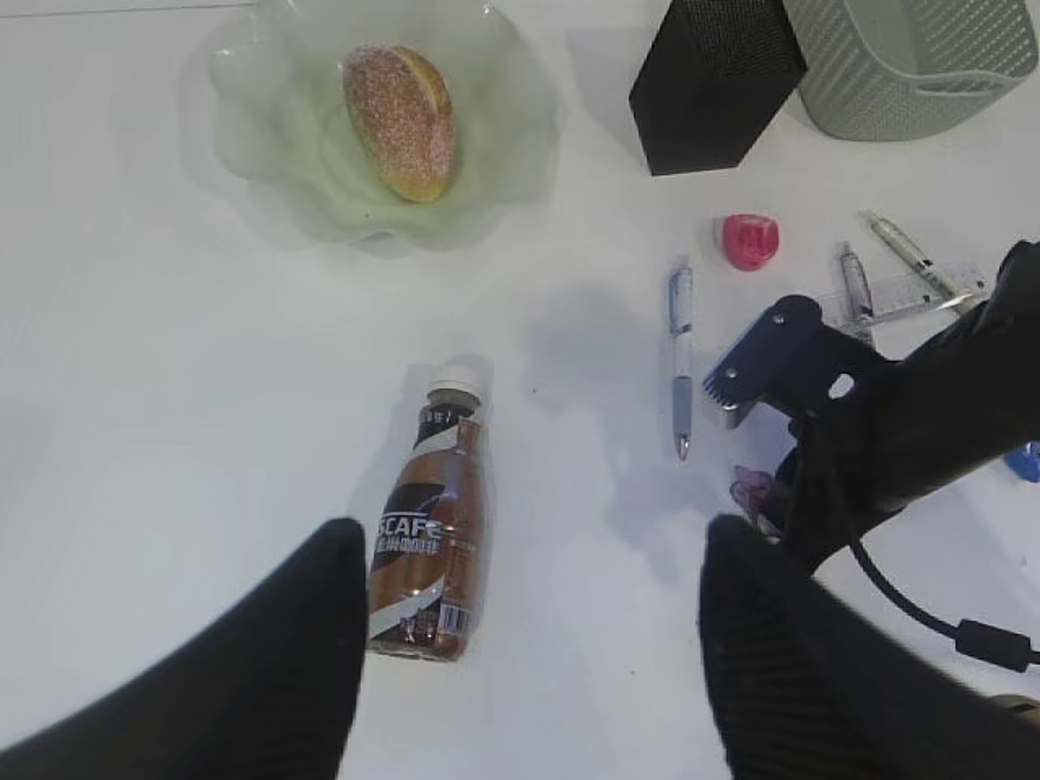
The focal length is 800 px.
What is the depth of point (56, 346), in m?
0.475
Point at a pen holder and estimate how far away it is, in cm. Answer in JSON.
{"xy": [714, 73], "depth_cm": 49.5}
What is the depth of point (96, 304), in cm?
48.8
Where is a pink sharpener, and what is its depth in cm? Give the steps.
Pixel: (748, 242)
Opposite edges: (722, 242), (777, 242)
Size in pixels = 777 - 722 = 55 px
Actual size: about 3.8 cm
Depth = focal length * actual size / size in pixels = 800 * 3.8 / 55 = 55.3 cm
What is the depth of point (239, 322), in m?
0.500
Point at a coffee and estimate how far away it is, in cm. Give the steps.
Pixel: (431, 538)
Opposite edges: (416, 658), (456, 362)
Size in pixels = sqrt((456 - 416)^2 + (658 - 362)^2) = 299 px
Actual size: about 16.8 cm
Depth = focal length * actual size / size in pixels = 800 * 16.8 / 299 = 44.9 cm
